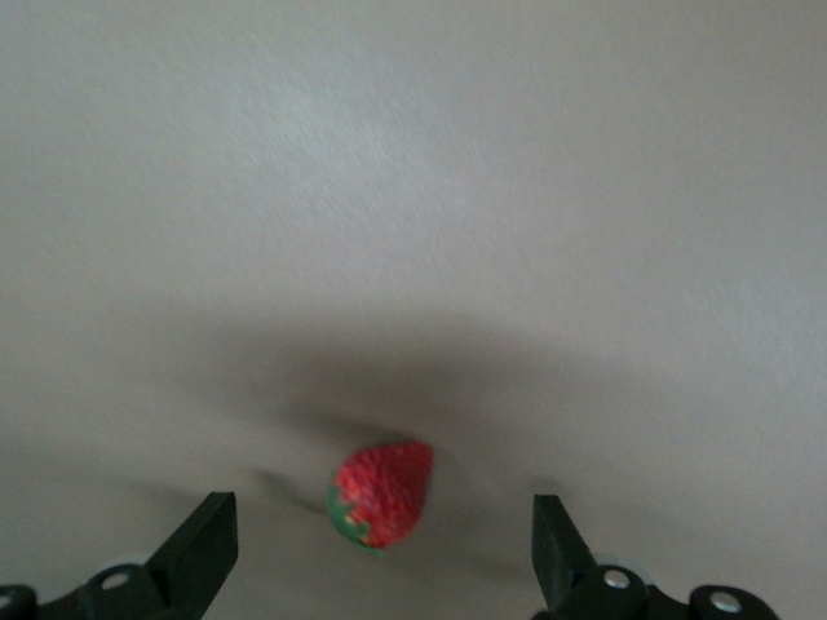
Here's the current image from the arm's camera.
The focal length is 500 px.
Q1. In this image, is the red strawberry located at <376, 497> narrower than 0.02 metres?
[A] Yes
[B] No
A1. [B]

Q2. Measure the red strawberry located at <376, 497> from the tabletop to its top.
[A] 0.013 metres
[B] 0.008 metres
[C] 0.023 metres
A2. [C]

